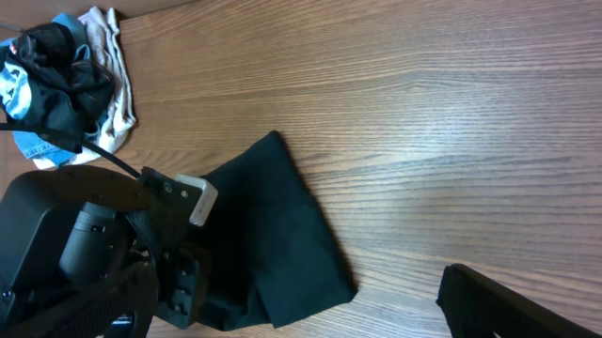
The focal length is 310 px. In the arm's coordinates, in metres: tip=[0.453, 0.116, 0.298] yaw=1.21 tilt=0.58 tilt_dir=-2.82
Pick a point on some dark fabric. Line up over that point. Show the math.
Dark fabric: at (280, 277)
Where the gripper would land: (394, 198)
Offset right in the image ≈ -0.149 m
Offset up in the image ≈ -0.113 m
Image right, in the arm's axes = (cos(yaw), sin(yaw)) = (cos(1.21), sin(1.21)) = (0.353, 0.936)
Image up, in the arm's axes = (-sin(yaw), cos(yaw)) = (-0.936, 0.353)
Move = offset right · image right + offset up · image up = -0.149 · (0.353, 0.936) + (-0.113) · (-0.936, 0.353) = (0.053, -0.179) m
Target = tip + move = (0.453, 0.116) + (0.053, -0.179) = (0.506, -0.063) m
Length of the move = √(0.053² + (-0.179)²) = 0.187 m
Lined up already (within 0.02 m)? 0.187 ≥ 0.02, so no
